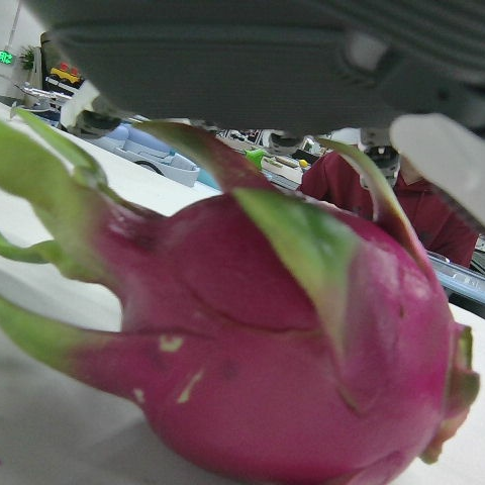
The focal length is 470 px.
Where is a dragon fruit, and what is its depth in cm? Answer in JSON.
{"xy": [289, 348], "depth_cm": 11.8}
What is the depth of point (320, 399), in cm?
11.8
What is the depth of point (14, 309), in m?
0.122
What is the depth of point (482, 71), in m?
0.068
